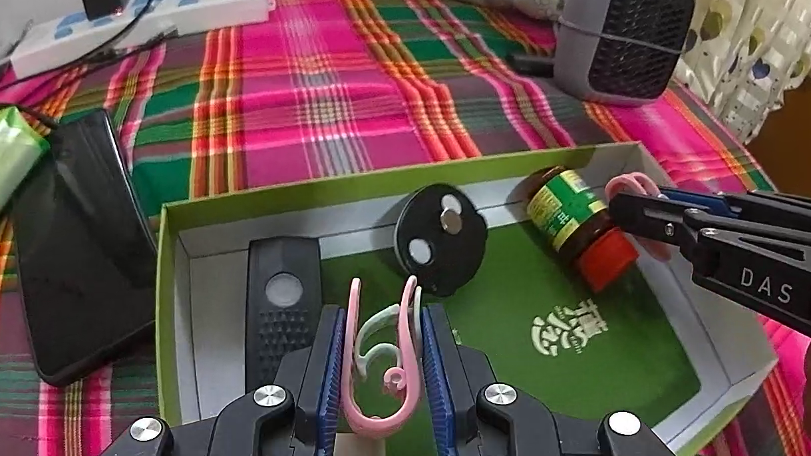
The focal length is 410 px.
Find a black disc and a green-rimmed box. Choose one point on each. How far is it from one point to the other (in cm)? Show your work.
Black disc: pixel (452, 261), depth ≈ 16.0 cm
Green-rimmed box: pixel (673, 354), depth ≈ 14.9 cm
Difference across the image ≈ 12.1 cm
Depth difference = 16.0 - 14.9 = 1.1 cm
Straight-line distance = √(difference across the image² + depth difference²) = √(12.1² + 1.1²) = 12.1 cm
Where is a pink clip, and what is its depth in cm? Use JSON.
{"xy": [400, 381], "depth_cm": 11.2}
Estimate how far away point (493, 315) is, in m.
0.158
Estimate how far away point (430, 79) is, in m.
0.274
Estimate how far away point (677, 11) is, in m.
0.216
